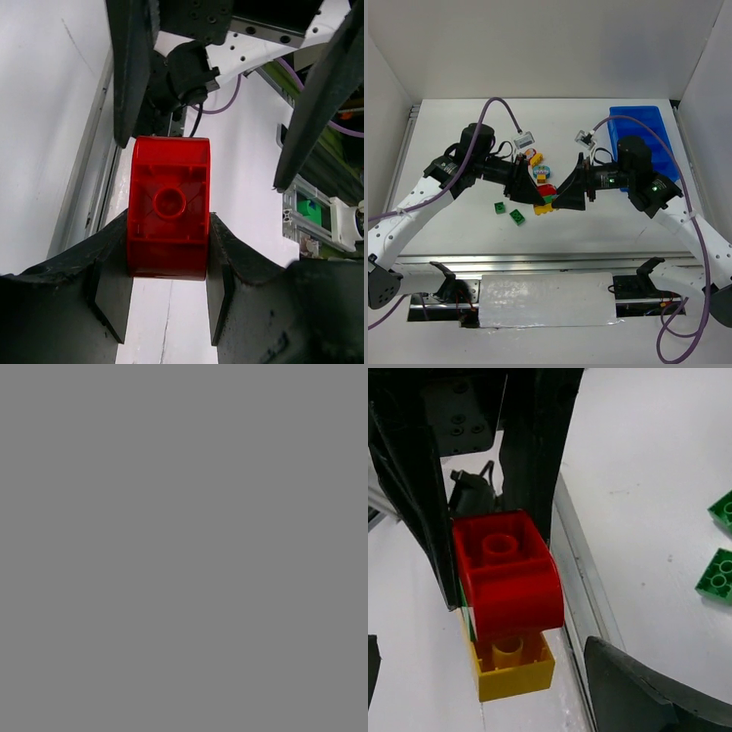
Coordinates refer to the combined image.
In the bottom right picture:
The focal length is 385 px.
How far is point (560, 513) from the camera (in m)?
0.56
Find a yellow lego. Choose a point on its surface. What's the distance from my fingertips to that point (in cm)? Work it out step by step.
Where the fingertips would meet: pixel (480, 644), depth ≈ 14.9 cm
Yellow lego: pixel (514, 662), depth ≈ 15.4 cm
Ahead = object depth - fingertip depth = 15.4 - 14.9 = 0.5 cm
Right of the fingertips ≈ 1.3 cm
Down from the fingertips ≈ 0.8 cm
Total distance = √(ahead² + right² + down²) = √(0.5² + 1.3² + 0.8²) = 1.6 cm
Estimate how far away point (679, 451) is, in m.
0.47
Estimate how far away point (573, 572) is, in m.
0.52
